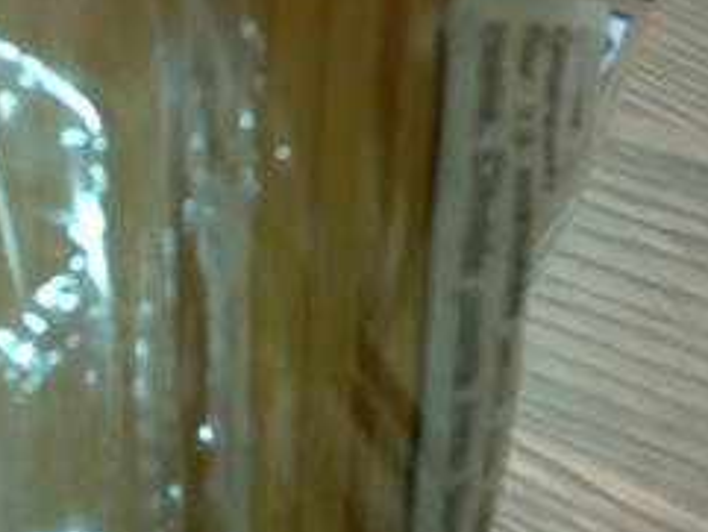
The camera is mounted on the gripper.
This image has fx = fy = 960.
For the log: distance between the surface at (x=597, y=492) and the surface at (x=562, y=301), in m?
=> 0.062
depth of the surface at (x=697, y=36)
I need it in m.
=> 0.346
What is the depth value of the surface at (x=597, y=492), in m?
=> 0.316
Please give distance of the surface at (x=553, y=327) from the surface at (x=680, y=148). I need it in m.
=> 0.077
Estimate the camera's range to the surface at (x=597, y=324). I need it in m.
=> 0.324
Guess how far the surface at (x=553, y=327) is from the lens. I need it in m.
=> 0.320
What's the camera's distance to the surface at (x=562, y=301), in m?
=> 0.322
